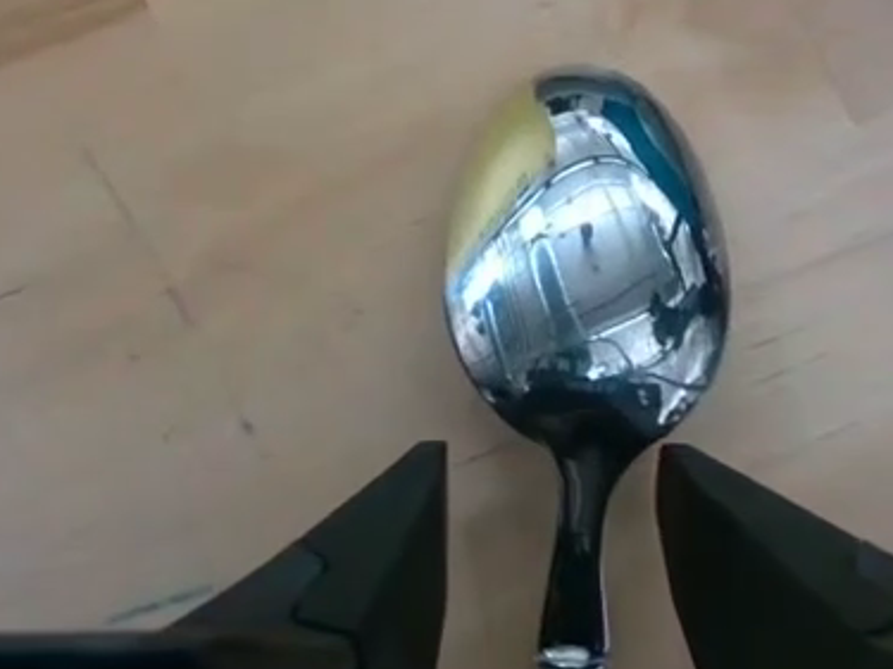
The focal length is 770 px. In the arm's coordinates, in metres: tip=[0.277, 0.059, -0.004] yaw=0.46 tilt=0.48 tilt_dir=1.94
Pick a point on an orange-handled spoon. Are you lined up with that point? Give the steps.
Orange-handled spoon: at (586, 263)
Where the gripper would land: (556, 474)
Offset right in the image: about 0.003 m
Offset up in the image: about 0.029 m
Image right, in the arm's axes = (cos(yaw), sin(yaw)) = (cos(0.46), sin(0.46)) = (0.896, 0.444)
Image up, in the arm's axes = (-sin(yaw), cos(yaw)) = (-0.444, 0.896)
Move = offset right * image right + offset up * image up = 0.003 * (0.896, 0.444) + 0.029 * (-0.444, 0.896) = (-0.010, 0.027) m
Target = tip + move = (0.277, 0.059) + (-0.010, 0.027) = (0.267, 0.086) m
Distance to move = sqrt((-0.010)^2 + 0.027^2) = 0.029 m
Lined up (within 0.02 m)? 0.029 >= 0.02, so no
